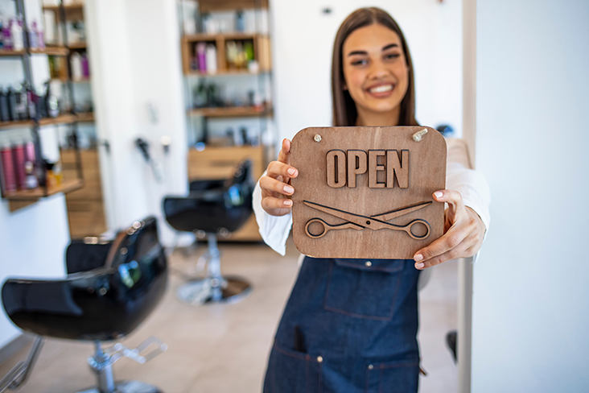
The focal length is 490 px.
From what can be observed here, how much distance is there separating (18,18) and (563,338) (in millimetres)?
2985

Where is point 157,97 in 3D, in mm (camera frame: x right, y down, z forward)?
(-1229, -890, 4395)

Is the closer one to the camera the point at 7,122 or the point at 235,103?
the point at 7,122

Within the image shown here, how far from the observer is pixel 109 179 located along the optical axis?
421 centimetres

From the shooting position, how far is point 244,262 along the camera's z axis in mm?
4324

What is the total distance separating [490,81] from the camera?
104 cm

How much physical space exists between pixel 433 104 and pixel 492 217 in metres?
3.15

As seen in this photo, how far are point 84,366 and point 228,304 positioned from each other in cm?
105

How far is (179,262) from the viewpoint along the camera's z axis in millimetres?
4336

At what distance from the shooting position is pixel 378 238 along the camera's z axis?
0.84m

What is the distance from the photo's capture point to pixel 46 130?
3.16m

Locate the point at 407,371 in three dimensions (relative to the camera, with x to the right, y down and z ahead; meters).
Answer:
(0.28, 0.44, 1.24)

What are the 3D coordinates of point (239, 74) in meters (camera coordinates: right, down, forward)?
(-0.51, -1.13, 4.54)

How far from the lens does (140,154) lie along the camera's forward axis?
450 cm

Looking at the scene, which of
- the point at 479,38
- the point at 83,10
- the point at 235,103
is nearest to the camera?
the point at 479,38

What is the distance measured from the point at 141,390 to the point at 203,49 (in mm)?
3103

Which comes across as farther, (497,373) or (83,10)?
(83,10)

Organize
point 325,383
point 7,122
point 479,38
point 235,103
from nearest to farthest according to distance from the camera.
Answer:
1. point 479,38
2. point 325,383
3. point 7,122
4. point 235,103

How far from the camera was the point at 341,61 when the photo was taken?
1.28m

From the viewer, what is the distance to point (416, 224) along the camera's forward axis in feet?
2.71

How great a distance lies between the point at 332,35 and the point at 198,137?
65.1 inches

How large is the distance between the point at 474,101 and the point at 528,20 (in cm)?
19

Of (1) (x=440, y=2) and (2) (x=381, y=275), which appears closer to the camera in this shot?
(2) (x=381, y=275)
